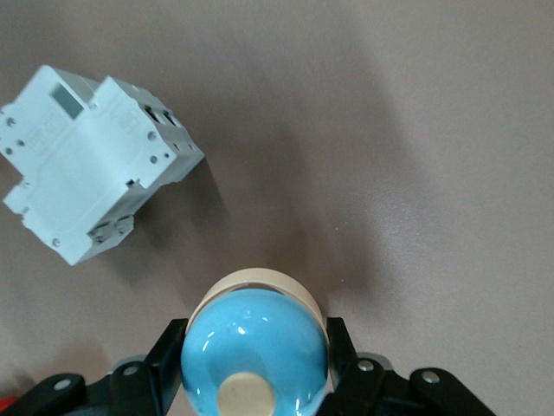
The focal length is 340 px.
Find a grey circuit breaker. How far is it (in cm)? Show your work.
Pixel: (86, 164)
Endpoints: (20, 215), (144, 90)
Size in pixels = sqrt((144 - 20)^2 + (215 - 90)^2) = 176 px
True size: about 7.9 cm
Depth = focal length * true size / size in pixels = 340 * 7.9 / 176 = 15.3 cm
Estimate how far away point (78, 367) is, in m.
0.199
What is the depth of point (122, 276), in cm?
18.6
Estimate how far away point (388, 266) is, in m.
0.168
